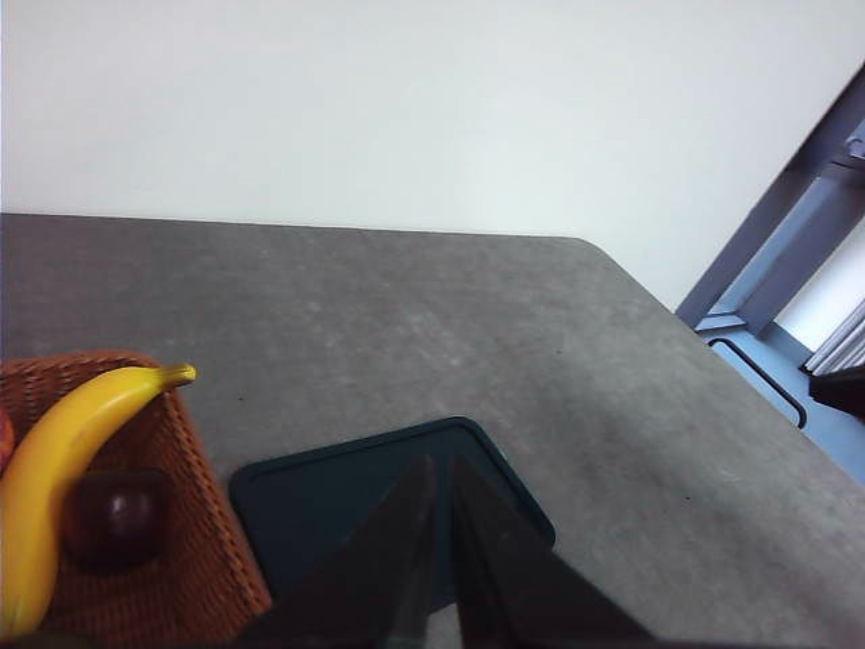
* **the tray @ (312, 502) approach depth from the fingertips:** 11.9 inches
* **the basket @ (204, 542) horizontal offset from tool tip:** left 5.9 inches
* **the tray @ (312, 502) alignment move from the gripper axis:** left 4.1 inches / down 9.1 inches
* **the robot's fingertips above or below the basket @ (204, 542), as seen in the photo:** above
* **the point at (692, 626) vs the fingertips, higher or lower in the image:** lower
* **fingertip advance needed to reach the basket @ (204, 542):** 8.2 inches
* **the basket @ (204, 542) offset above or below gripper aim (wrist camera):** down 7.6 inches
